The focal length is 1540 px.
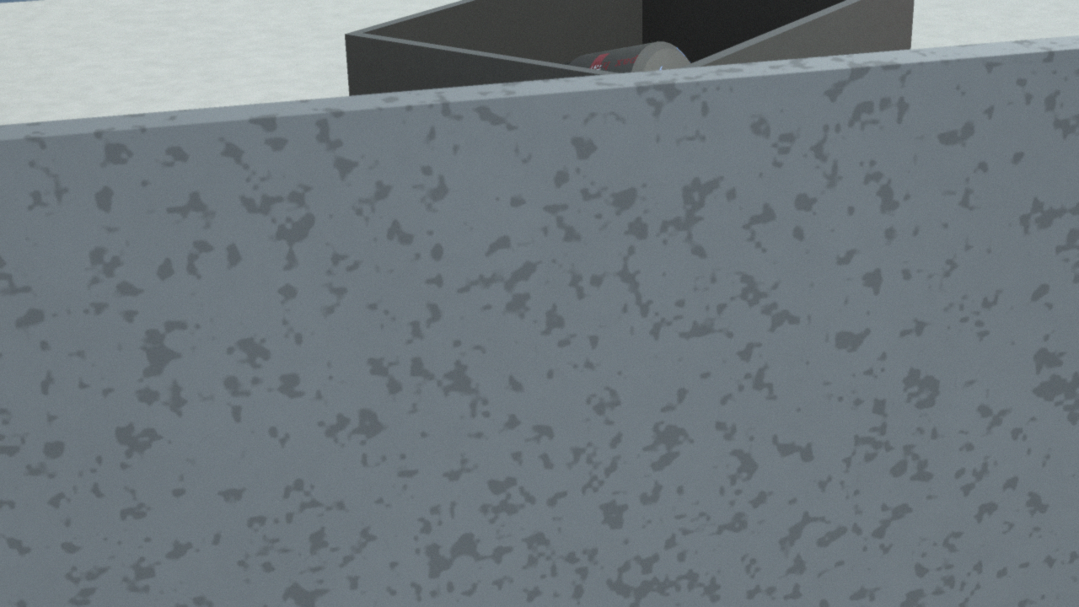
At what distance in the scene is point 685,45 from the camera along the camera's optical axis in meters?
1.352

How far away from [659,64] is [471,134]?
0.615 metres

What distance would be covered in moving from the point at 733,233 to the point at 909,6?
68.1 centimetres

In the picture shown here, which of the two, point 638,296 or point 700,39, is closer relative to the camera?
point 638,296

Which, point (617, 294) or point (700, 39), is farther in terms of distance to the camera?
point (700, 39)

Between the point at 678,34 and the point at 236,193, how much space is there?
0.857 m

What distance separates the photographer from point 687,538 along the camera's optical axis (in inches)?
25.73

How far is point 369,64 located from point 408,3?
13.631 feet

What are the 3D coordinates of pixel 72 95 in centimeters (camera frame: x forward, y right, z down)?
(413.9, -125.7, -56.0)

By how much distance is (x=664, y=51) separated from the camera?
1.161 metres

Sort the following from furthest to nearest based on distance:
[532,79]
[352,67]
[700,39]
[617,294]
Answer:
[700,39], [352,67], [532,79], [617,294]

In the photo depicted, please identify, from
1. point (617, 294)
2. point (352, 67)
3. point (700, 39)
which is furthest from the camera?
point (700, 39)

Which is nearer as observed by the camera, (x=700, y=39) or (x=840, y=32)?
(x=840, y=32)

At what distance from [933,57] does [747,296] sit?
0.118 metres

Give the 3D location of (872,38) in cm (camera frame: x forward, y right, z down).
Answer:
(117.3, 25.5, -20.2)

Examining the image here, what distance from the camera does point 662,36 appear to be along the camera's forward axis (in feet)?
4.473

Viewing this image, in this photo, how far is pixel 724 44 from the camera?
132.8 cm

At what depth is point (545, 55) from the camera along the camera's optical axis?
1.264 m

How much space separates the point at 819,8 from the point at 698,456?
714 millimetres

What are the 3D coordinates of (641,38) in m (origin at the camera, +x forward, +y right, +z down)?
(1.377, 0.092, -0.238)

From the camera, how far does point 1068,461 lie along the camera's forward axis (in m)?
0.685

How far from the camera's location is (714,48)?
4.382 ft

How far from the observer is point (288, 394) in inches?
23.08
